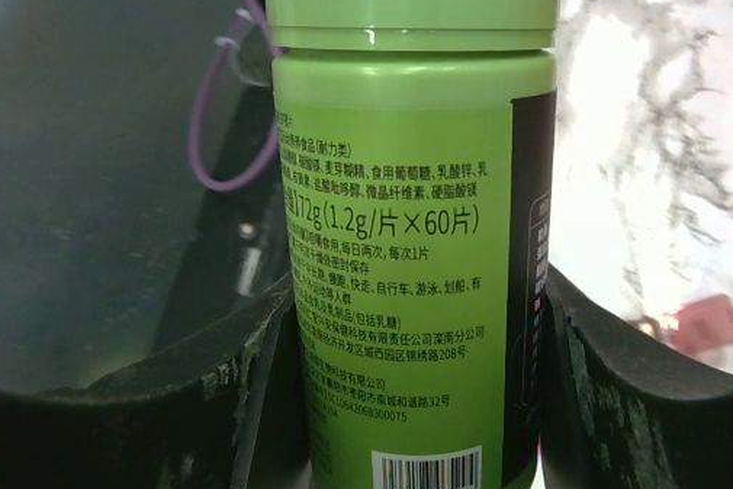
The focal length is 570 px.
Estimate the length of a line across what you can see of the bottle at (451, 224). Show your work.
Actual size ≈ 4.4 cm
Endpoints: (288, 224), (547, 224)
Size in the image = 547 - 288 = 259 px
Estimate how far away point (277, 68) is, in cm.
8.8
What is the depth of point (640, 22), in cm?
44.7
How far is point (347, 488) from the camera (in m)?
0.105
